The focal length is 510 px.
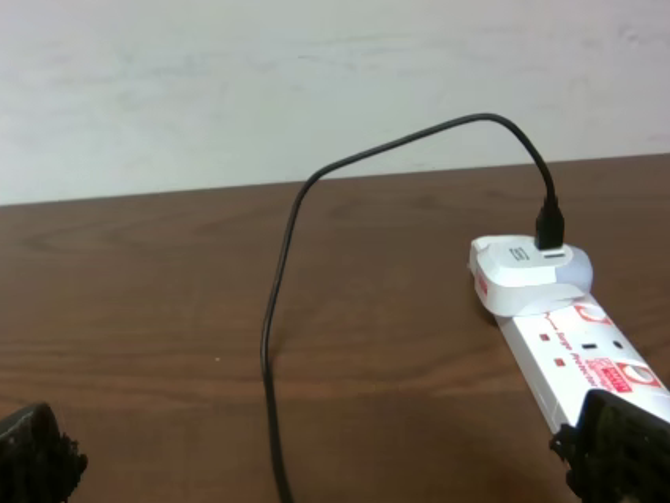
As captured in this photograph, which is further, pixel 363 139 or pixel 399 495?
pixel 363 139

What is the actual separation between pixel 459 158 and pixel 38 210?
515 mm

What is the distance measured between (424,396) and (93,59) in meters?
0.494

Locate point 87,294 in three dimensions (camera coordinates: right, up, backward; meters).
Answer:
(-0.221, -0.038, -0.443)

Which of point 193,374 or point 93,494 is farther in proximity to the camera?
point 193,374

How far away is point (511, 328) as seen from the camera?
1.125ft

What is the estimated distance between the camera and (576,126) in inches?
24.07

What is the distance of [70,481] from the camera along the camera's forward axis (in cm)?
9.3

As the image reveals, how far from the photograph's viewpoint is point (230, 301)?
41.6cm

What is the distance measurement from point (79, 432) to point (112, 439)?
24 millimetres

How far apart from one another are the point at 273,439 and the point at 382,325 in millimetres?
122

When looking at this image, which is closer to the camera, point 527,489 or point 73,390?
point 527,489

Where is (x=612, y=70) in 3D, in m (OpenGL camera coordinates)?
(0.304, 0.199, -0.579)

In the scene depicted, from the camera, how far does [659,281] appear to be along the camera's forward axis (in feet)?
1.337

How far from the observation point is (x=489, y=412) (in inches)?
11.96

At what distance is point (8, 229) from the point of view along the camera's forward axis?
56.9 centimetres

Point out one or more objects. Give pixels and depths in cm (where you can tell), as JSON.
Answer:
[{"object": "cable", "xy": [267, 346]}, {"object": "white wall", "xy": [281, 57], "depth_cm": 55.6}, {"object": "socket", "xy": [587, 353], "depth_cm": 30.8}]

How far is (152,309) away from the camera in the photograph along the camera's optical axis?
0.415 metres
